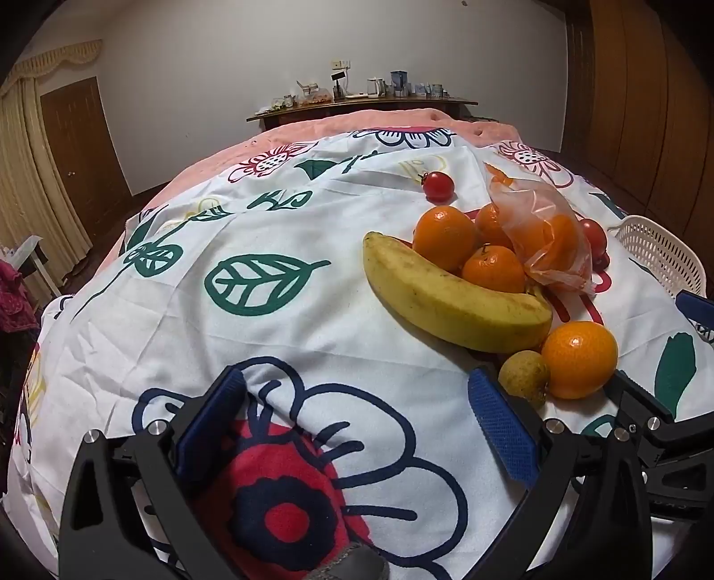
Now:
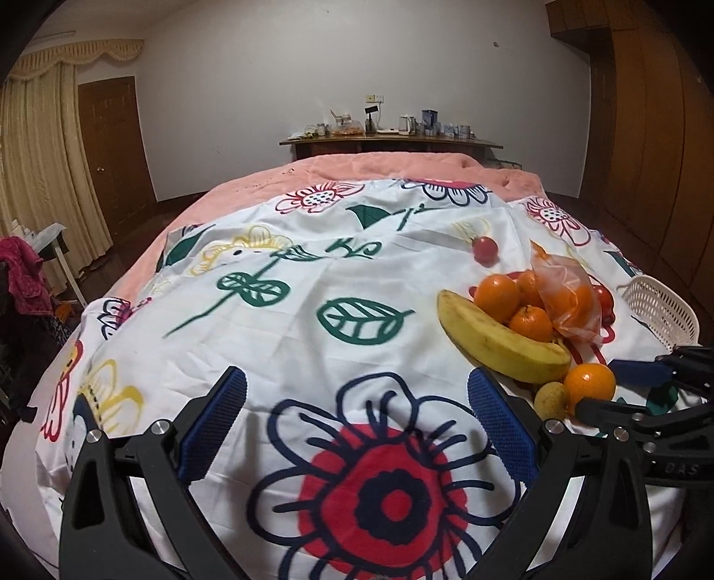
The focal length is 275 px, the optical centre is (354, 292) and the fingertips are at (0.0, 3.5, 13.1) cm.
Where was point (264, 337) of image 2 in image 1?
[145, 313]
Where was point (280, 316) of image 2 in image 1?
[163, 287]
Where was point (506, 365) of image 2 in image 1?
[449, 327]
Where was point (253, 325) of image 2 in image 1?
[138, 299]
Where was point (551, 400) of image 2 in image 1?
[520, 379]
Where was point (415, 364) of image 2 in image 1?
[310, 338]
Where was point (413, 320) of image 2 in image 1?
[324, 275]
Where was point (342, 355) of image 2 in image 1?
[223, 332]
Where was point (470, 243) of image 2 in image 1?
[420, 182]
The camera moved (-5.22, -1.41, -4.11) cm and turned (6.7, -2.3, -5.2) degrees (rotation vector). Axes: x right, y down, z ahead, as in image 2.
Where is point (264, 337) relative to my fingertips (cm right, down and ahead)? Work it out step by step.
Match in image 1: (145, 313)
Lens distortion: too large to triangulate
Depth ≈ 15.4 cm
Right of the camera ≈ -5.3 cm
Down from the camera ≈ 2.6 cm
From the fingertips = (right, down, depth) - fingertips = (-5.3, 2.6, 15.4) - (0.0, 3.5, 13.1) = (-5.3, -0.9, 2.3) cm
Is that point where the fingertips would close? no
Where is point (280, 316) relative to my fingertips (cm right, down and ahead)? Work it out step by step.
Match in image 1: (163, 287)
Lens distortion: too large to triangulate
Depth ≈ 16.8 cm
Right of the camera ≈ -4.7 cm
Down from the camera ≈ 1.5 cm
From the fingertips = (right, down, depth) - fingertips = (-4.7, 1.5, 16.8) - (0.0, 3.5, 13.1) = (-4.7, -2.0, 3.7) cm
Is that point where the fingertips would close? no
